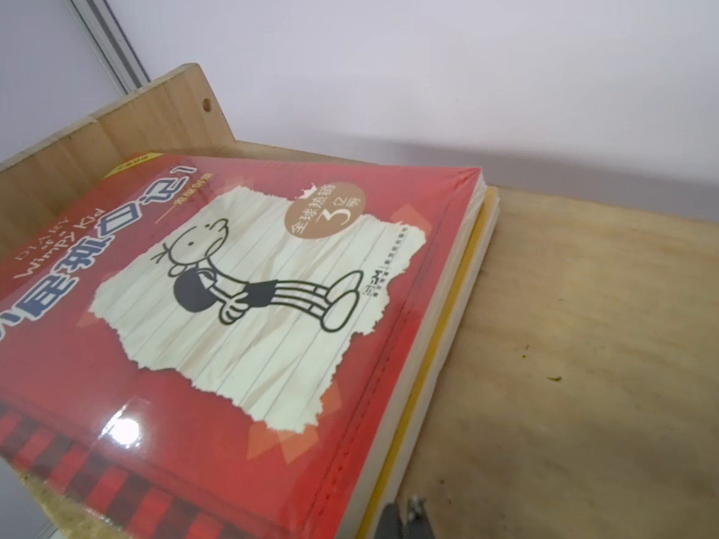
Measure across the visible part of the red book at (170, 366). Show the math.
Real size ≈ 14.4 cm
Endpoints: (86, 506), (295, 163)
Size in the image = √((295 - 86)² + (506 - 163)²) = 402 px
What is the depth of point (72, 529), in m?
0.126
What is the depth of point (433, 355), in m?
0.126
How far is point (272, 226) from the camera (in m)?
0.166
